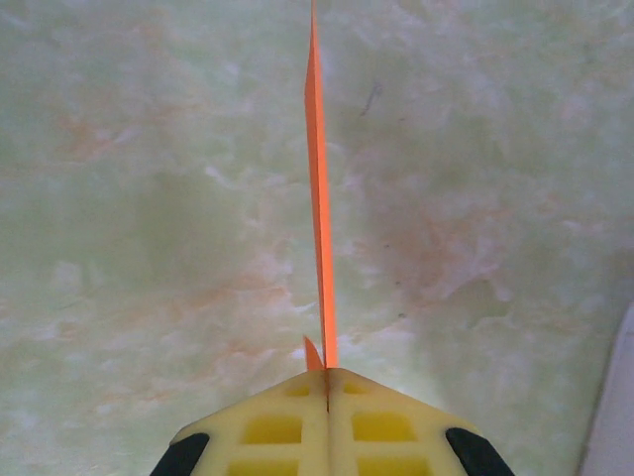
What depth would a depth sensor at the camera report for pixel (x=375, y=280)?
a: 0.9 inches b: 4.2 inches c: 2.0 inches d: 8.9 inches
d
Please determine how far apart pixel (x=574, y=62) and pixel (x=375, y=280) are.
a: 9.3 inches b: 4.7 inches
a
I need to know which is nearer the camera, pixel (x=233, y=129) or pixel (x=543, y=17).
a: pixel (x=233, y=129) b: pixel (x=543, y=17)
a
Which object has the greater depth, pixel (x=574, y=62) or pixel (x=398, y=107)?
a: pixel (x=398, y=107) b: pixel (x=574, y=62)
b
